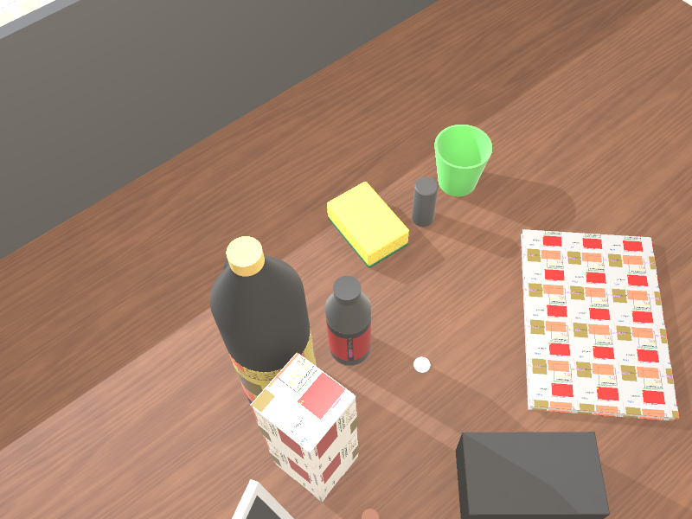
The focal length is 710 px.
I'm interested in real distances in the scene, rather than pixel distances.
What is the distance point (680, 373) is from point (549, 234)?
0.766ft

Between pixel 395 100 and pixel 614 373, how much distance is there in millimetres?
518

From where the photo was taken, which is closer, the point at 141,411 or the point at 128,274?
the point at 141,411

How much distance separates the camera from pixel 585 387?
831mm

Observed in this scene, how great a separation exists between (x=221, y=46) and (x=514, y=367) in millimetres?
631

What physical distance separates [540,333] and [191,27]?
2.084 feet

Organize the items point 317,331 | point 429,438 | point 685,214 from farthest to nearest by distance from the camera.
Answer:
1. point 685,214
2. point 317,331
3. point 429,438

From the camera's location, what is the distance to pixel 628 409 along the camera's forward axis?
0.816m

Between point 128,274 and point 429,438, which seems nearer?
point 429,438

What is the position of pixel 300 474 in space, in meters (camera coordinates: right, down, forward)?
(-0.048, 0.225, 0.739)

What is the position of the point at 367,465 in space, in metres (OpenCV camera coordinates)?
(0.024, 0.235, 0.803)

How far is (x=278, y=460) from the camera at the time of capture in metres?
0.773

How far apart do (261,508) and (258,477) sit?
192 mm

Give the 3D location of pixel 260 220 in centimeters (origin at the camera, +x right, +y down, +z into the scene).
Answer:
(-11.9, -5.5, 98.3)

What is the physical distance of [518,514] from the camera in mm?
706

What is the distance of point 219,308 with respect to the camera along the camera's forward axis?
0.635m

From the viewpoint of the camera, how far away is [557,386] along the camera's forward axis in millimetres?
833

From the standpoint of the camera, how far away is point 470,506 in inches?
27.98

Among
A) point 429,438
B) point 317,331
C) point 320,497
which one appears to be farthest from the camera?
point 317,331

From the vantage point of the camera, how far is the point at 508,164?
102.1 cm

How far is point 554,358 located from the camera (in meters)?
0.851

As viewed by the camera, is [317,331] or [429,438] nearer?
[429,438]

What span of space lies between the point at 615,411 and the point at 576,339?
0.096 m
